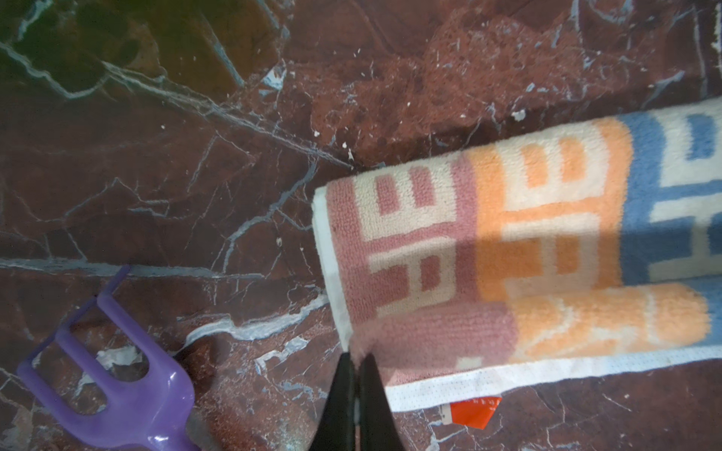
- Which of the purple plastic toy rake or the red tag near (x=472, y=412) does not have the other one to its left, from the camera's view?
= the purple plastic toy rake
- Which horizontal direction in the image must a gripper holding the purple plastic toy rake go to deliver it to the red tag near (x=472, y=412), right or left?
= right
